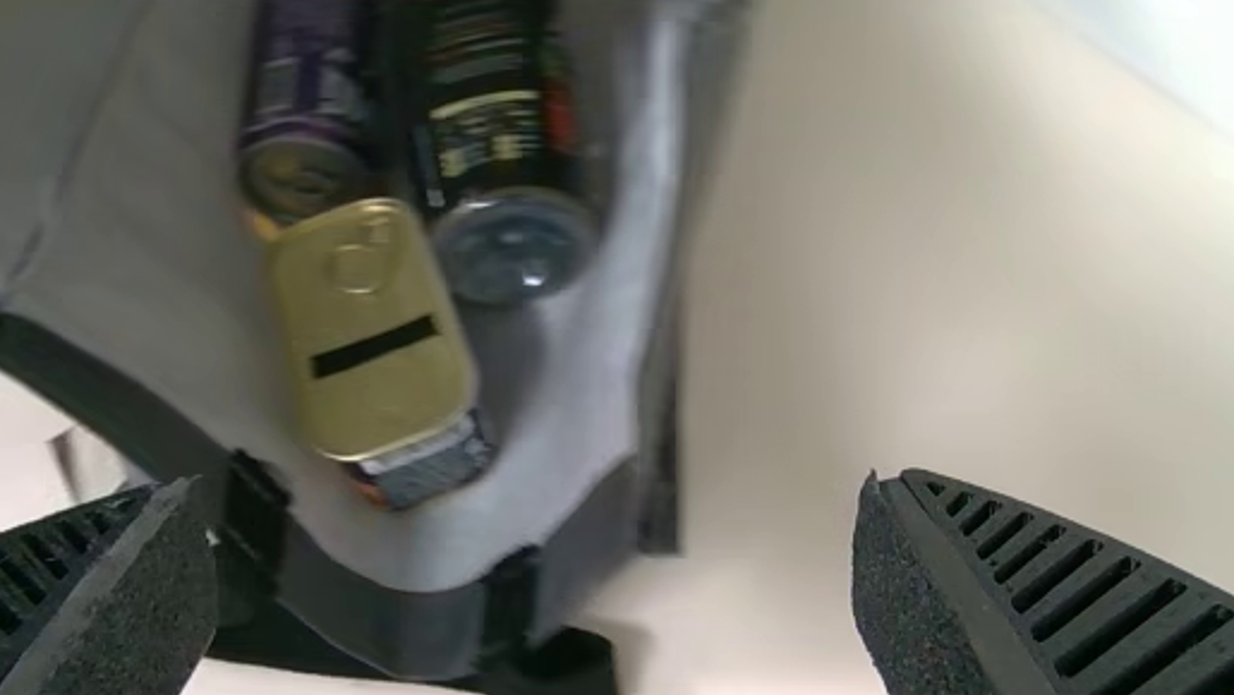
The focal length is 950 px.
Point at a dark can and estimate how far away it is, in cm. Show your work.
Position in the image: (307, 121)
Edge pixels: (247, 98), (370, 98)
Apparent span = 370 - 247 = 123 px
True span ~ 4.5 cm
Depth = focal length * true span / apparent span = 950 * 4.5 / 123 = 34.8 cm
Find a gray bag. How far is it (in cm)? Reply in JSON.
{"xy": [68, 154], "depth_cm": 27.1}
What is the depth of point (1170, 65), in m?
0.36
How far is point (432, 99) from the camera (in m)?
0.33
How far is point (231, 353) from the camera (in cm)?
28.7
